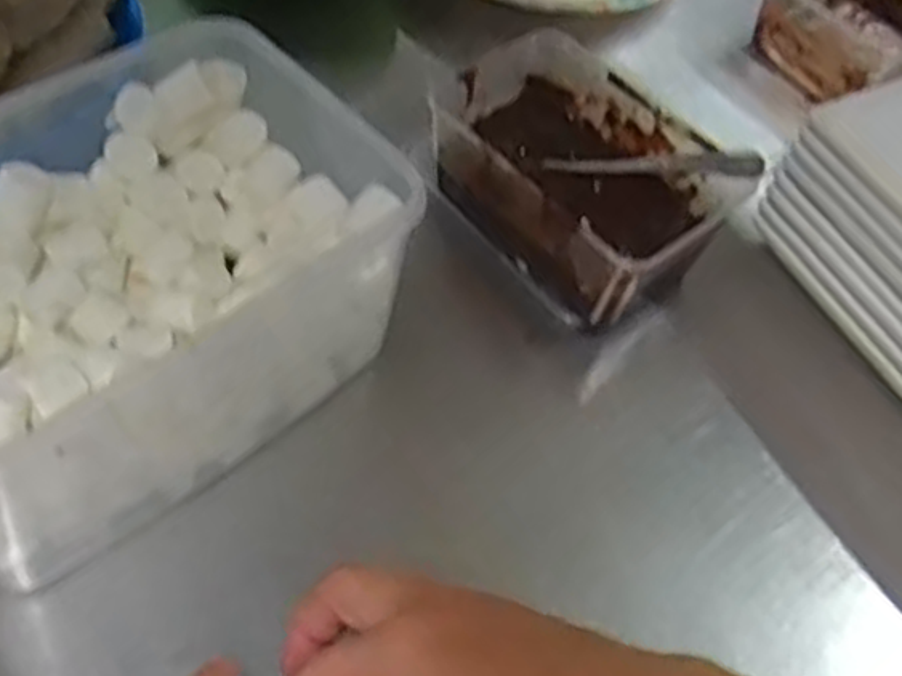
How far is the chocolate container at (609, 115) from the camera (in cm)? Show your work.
Edges: (464, 69), (683, 277)
Actual size ≈ 18.1 cm
Apparent size = √((683 - 464)² + (277 - 69)²) = 302 px
Focal length ≈ 1050 px
Distance = focal length × actual size / apparent size = 1050 × 18.1 / 302 = 62.9 cm
